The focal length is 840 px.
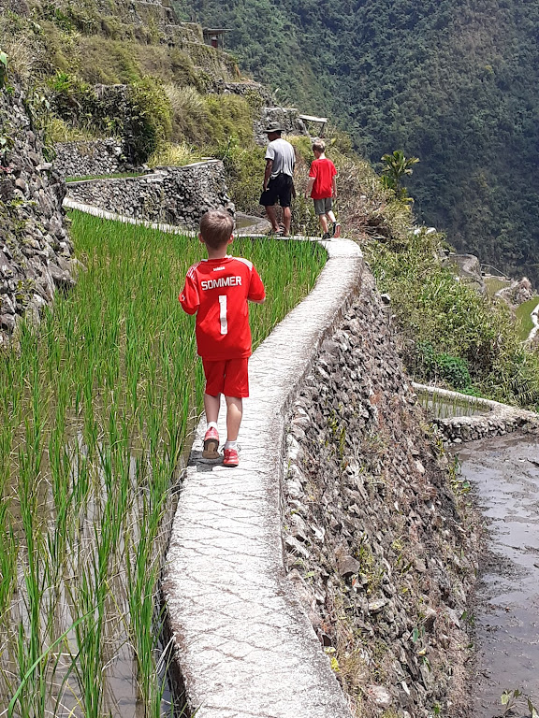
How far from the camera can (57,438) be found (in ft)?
10.8

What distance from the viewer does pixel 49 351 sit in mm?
4871

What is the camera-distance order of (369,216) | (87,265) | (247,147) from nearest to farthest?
(87,265)
(369,216)
(247,147)

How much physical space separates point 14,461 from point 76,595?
1108 mm

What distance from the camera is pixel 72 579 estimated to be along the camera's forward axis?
9.09 feet

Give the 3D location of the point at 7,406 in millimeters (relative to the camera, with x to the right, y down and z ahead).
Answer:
(-1271, 230, 4090)

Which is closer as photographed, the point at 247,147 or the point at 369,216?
the point at 369,216

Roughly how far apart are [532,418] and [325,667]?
14.0 metres

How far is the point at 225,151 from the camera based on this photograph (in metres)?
22.8

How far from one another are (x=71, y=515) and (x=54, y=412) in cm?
127

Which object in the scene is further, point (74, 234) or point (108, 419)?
point (74, 234)

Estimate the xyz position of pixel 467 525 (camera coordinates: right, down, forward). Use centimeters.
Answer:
(219, 185, 933)

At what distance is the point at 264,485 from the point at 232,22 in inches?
2924

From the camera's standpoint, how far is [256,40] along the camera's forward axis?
73.8 m

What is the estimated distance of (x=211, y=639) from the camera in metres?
2.48

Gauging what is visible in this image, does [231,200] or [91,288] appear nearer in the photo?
[91,288]

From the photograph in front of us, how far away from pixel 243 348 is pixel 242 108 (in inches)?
1162

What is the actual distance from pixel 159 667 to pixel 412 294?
1414cm

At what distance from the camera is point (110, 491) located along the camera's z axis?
2.98 metres

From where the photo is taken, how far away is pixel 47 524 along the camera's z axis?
3.07 m

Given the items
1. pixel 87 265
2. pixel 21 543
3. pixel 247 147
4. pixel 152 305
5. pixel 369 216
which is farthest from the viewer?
pixel 247 147

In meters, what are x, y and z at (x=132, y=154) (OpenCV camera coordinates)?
(-3.48, -5.20, 21.39)

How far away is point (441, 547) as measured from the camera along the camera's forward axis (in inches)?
301
